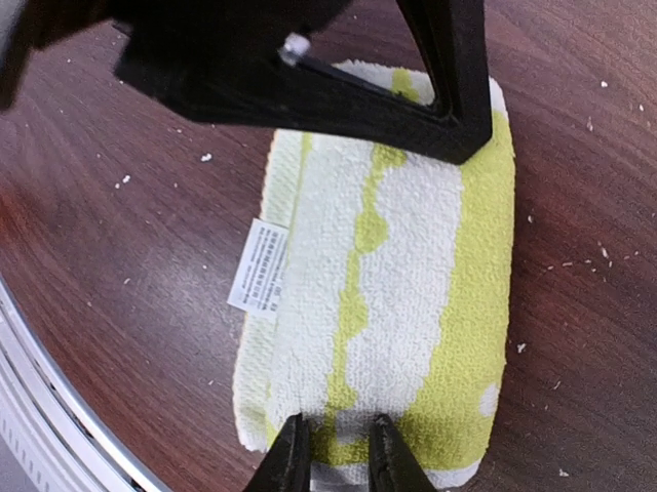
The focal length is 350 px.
Is it true that the lime-green towel at column 391, row 323 is more than 0.02 metres off the gripper's pointing axis? Answer: yes
Retreating from the white tag: gripper down or up in the image? Answer: down
The white tag stays where it is. Does the lime-green towel at column 391, row 323 need to be moved left or right to reach it? Answer: left
